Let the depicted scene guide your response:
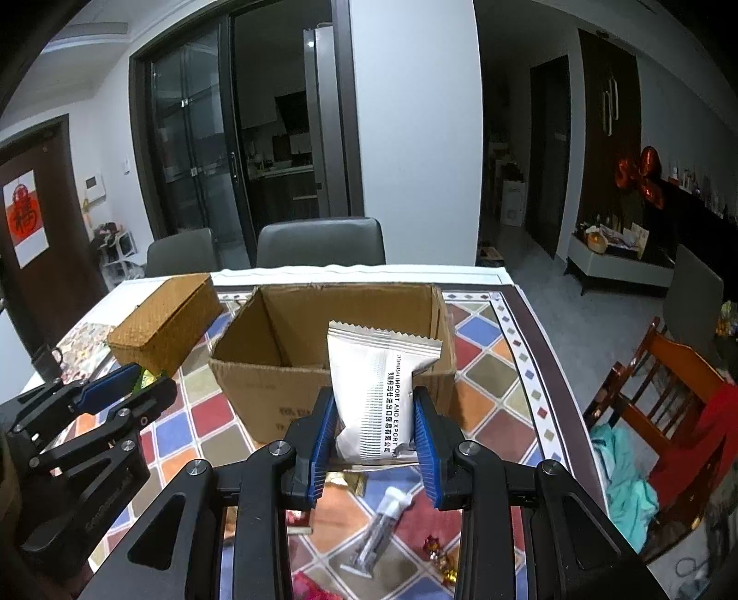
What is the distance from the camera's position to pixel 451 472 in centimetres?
6.7

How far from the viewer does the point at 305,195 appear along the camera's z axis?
320.2 cm

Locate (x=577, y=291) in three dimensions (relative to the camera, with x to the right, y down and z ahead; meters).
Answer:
(1.668, -0.215, 1.891)

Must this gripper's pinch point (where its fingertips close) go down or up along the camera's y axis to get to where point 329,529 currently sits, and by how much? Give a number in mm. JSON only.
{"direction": "down", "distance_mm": 185}

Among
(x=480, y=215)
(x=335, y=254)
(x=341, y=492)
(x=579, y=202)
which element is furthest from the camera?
(x=579, y=202)

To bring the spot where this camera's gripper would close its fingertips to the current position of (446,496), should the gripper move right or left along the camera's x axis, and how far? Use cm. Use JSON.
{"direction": "right", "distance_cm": 1.7}

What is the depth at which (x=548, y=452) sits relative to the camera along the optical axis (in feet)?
0.919

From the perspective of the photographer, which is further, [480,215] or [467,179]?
[480,215]

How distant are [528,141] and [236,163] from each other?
119.89 inches

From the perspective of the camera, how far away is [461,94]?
963 mm

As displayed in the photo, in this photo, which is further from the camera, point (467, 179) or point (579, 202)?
point (579, 202)

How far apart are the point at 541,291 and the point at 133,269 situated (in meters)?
3.118

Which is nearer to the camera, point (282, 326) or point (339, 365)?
point (339, 365)

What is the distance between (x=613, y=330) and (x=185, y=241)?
97.91 inches

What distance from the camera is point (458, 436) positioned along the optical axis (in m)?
0.082

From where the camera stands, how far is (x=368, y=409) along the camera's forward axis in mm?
99

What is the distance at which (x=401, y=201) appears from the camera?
1.325m

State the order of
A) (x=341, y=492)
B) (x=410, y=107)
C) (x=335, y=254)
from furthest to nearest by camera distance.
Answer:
(x=410, y=107) → (x=335, y=254) → (x=341, y=492)

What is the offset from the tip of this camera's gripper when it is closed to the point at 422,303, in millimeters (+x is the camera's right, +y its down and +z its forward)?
(59, -53, 214)

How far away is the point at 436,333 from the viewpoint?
1.076ft

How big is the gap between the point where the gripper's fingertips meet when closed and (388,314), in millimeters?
232

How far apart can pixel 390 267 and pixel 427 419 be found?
0.639 m

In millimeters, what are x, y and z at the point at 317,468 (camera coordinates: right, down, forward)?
(-16, 42, 71)

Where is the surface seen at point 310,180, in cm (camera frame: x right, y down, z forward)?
(-75.3, -165.2, 309.0)

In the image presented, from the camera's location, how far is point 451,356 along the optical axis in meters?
0.232

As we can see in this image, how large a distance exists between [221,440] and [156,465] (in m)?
0.120

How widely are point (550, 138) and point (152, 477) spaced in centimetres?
354.4
